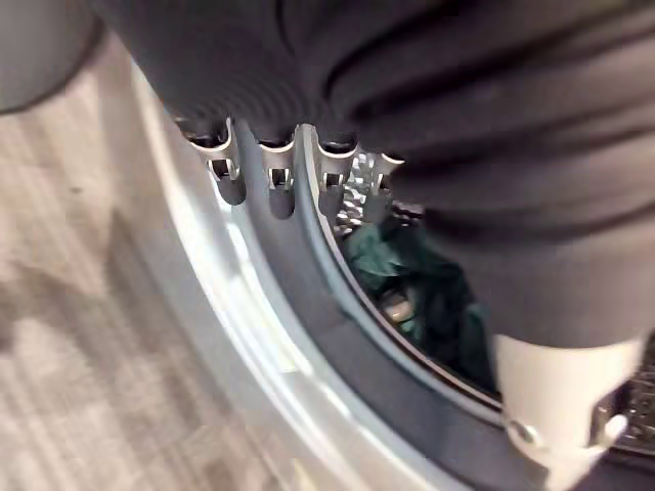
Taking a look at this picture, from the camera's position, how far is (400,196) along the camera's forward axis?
8.3 centimetres

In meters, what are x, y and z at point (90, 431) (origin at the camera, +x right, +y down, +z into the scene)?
(-0.269, 0.193, 0.340)

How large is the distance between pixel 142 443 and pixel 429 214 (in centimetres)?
43.5

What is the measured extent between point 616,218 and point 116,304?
472 mm

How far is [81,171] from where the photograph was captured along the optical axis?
420mm

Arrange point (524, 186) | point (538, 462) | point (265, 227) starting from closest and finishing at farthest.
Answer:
point (524, 186) → point (538, 462) → point (265, 227)

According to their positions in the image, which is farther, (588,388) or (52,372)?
(52,372)

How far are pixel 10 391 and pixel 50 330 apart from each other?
0.067 meters

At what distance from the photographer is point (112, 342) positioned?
37.6 cm

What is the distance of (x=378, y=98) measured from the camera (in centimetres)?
6.6

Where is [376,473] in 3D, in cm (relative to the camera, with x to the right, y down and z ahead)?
(2.4, 13.0, 18.6)

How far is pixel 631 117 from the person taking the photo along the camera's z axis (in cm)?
5.2

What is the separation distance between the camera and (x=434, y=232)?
0.082 m

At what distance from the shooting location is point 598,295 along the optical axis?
0.067 meters

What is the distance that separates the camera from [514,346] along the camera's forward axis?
0.085 m

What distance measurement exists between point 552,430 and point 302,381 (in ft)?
0.456

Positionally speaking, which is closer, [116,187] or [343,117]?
[343,117]
